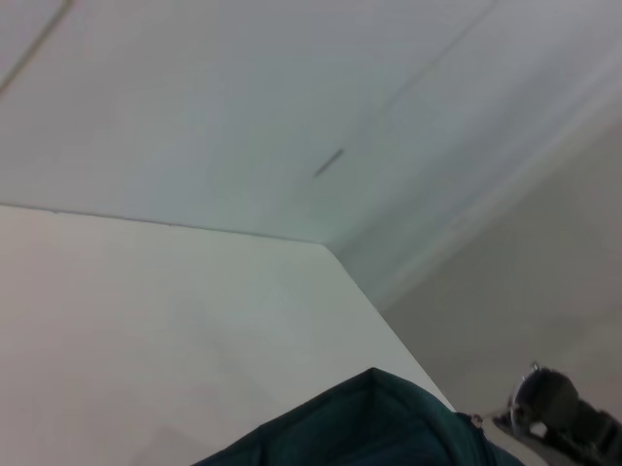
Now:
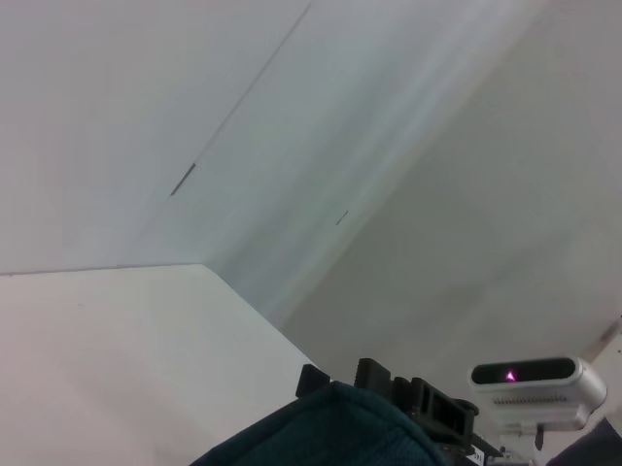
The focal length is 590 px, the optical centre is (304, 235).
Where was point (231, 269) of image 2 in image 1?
[347, 254]
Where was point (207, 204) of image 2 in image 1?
[343, 188]
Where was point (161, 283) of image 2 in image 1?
[287, 256]
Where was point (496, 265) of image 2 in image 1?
[615, 298]
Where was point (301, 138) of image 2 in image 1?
[444, 136]
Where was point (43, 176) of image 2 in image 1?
[218, 140]
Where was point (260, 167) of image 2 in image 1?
[399, 160]
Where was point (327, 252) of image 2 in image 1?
[436, 254]
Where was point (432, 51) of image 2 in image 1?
[594, 66]
